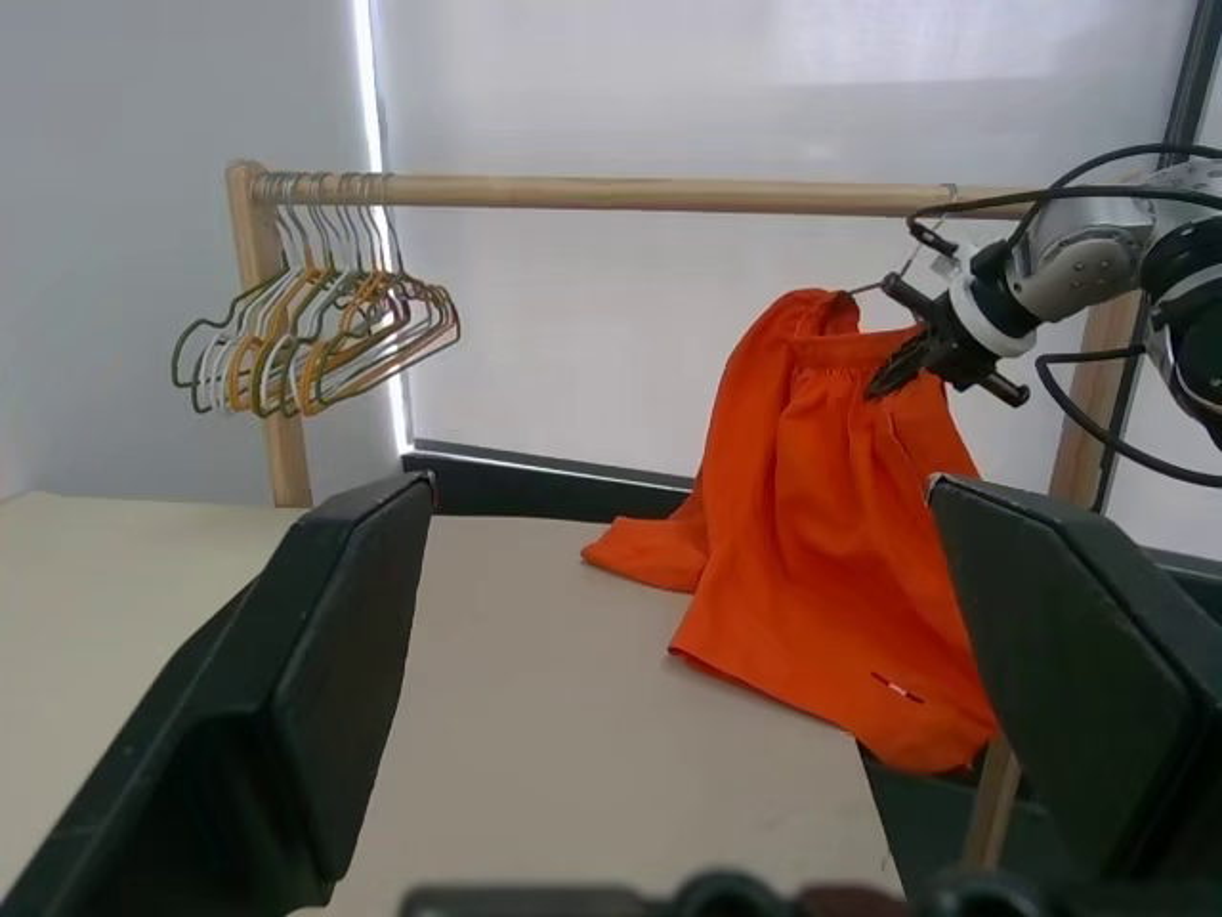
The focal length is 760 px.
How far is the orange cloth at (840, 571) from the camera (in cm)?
55.0
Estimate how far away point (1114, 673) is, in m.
0.069
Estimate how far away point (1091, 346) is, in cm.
55.6
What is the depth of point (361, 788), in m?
0.079
